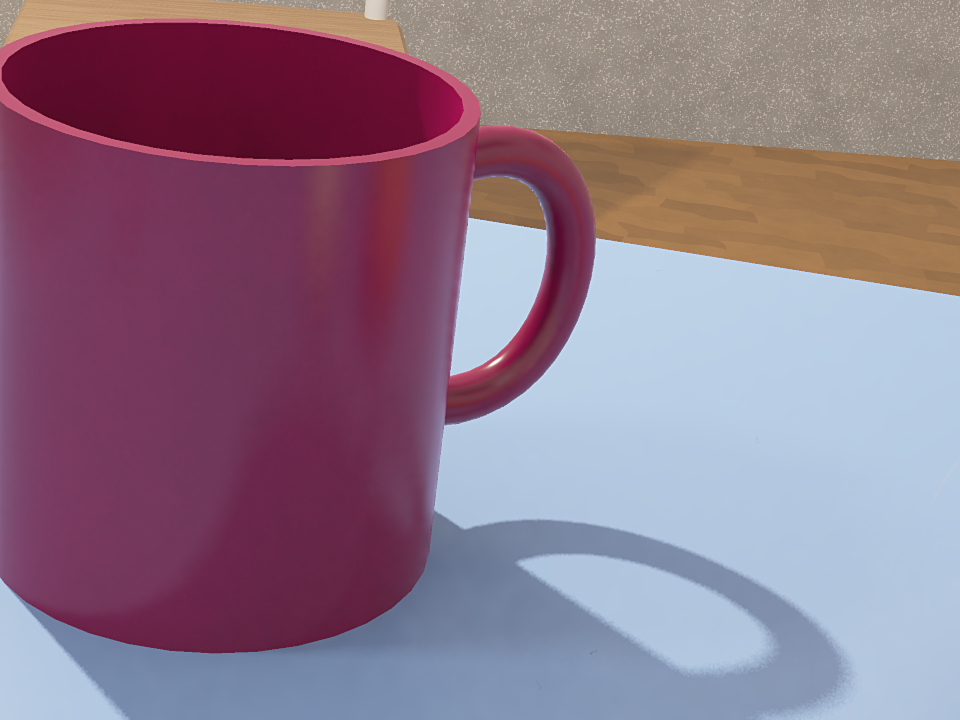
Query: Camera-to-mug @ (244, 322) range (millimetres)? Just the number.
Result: 288
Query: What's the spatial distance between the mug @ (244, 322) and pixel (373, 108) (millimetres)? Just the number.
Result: 77
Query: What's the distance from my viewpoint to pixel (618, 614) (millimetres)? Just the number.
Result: 340
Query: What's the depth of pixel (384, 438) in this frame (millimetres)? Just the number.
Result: 311
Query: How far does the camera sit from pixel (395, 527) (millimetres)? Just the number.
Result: 324
